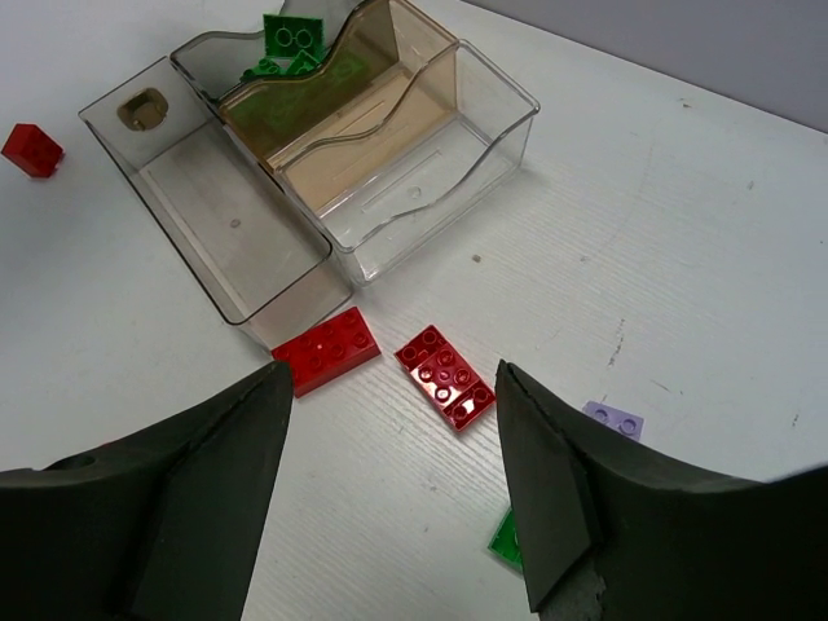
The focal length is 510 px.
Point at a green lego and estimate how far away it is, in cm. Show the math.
Location: (289, 35)
Edge pixels: (265, 36), (322, 36)
Span in the image = 322 − 265 = 57 px
Real span ≈ 4.6 cm
Distance = focal length × real span ÷ span in the image = 510 × 4.6 ÷ 57 = 41.2 cm
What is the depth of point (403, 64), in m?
0.43
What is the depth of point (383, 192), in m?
0.39
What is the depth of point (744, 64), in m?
0.36
